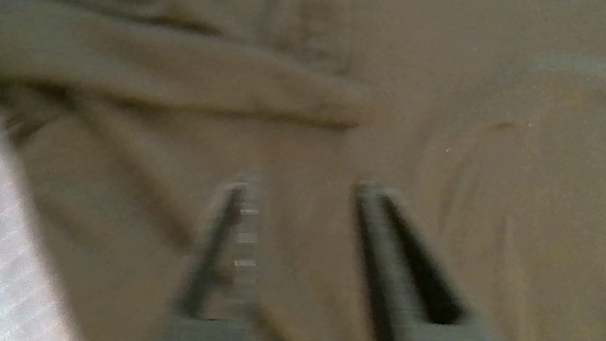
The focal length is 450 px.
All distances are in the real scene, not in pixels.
How far apart, point to point, are the spot at pixel <195, 171> and the spot at pixel <505, 1>? No need to be exact. 17 cm
How far apart, point to point, are the spot at pixel <283, 121> and the spot at pixel <291, 45>? No need to be exact. 3 cm
How far apart, point to point, are the spot at pixel <329, 306> and the spot at pixel <516, 60>? No need to be exact. 16 cm
Estimate depth: the spot at pixel <329, 306>. No need to be exact. 20 cm
In this image, which is closer: the spot at pixel <330, 225> or the spot at pixel <195, 171>? The spot at pixel <195, 171>
How much distance separates the camera from the spot at pixel <516, 60>? No need to be exact. 24 cm
Need depth of the spot at pixel <283, 121> from the camera. No need to be exact. 19 cm
I need to know which is nearer the camera, the spot at pixel <291, 45> or the spot at pixel <505, 1>. The spot at pixel <291, 45>
